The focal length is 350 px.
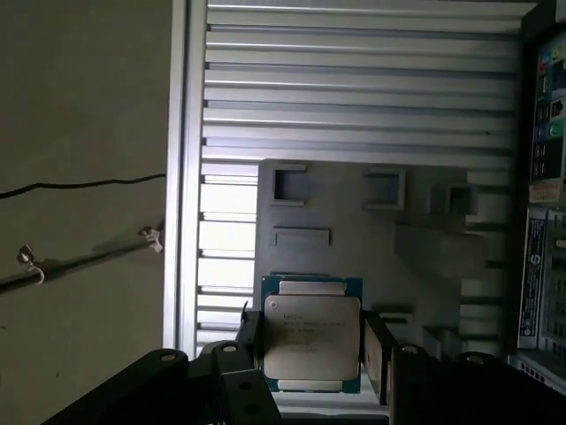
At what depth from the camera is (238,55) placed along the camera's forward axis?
36.6cm

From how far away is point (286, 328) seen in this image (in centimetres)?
15.6

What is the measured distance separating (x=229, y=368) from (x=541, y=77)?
15.48 inches

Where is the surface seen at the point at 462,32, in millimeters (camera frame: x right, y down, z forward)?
(185, -192, 359)

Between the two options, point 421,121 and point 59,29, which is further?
point 59,29

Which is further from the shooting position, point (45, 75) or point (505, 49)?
point (45, 75)

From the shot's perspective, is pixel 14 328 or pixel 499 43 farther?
pixel 14 328

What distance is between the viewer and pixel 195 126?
369 millimetres

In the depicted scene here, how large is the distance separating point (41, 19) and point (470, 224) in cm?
148.4

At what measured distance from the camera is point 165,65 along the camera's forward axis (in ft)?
3.90

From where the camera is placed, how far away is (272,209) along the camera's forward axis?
1.191 ft

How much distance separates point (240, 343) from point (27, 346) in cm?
149.4

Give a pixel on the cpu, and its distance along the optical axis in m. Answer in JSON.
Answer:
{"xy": [311, 341], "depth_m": 0.155}

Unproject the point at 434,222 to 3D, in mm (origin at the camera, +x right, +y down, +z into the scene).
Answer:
(157, 6, 363)

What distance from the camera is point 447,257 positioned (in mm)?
226

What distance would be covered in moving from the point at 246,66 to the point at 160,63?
97.6cm

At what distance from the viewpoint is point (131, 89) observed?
1191 millimetres

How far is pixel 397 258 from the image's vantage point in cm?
36.5
